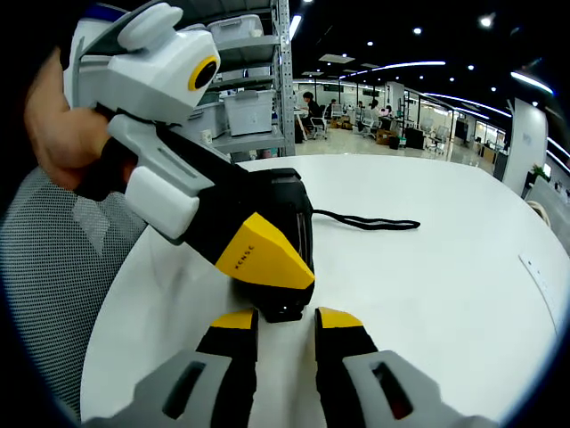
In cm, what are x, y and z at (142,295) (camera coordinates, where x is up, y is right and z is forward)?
(-7.4, -14.3, 13.3)

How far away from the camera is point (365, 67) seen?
4.166m

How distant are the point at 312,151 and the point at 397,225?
3.439 metres

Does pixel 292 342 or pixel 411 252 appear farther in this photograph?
pixel 411 252

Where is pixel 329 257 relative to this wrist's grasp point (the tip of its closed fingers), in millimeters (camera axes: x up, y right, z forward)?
(27, 36, 49)

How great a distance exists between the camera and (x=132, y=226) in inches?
8.63

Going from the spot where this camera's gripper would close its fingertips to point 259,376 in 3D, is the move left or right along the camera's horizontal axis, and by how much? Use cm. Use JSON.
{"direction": "left", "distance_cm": 2.2}

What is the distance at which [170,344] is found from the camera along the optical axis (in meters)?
0.099

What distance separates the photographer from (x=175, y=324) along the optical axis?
11.5cm

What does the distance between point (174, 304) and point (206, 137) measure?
0.989 metres

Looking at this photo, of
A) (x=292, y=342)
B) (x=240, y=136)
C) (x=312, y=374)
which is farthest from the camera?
(x=240, y=136)

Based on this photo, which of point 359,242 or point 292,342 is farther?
point 359,242

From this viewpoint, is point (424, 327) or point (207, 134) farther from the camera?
point (207, 134)

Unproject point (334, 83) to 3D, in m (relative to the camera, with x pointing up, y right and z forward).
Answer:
(4.597, 1.554, 4.961)

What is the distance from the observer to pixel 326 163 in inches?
15.90

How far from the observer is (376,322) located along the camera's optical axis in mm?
114

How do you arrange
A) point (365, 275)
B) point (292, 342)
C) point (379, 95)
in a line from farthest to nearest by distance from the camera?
1. point (379, 95)
2. point (365, 275)
3. point (292, 342)

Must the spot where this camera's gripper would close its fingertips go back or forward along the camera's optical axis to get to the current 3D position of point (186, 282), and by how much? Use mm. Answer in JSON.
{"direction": "forward", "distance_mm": 27}

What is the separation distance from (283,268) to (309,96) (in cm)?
495.1

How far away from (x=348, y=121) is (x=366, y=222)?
5.976m

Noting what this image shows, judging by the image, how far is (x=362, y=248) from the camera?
18.1 cm

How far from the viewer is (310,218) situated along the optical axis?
0.117 meters

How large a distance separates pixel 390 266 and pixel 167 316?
206mm

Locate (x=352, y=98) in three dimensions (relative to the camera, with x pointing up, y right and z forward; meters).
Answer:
(4.017, 2.114, 5.007)

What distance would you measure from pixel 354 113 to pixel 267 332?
233.36 inches

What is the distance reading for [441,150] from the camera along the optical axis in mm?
3562

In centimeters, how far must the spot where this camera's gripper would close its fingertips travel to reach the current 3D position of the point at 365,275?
7.1
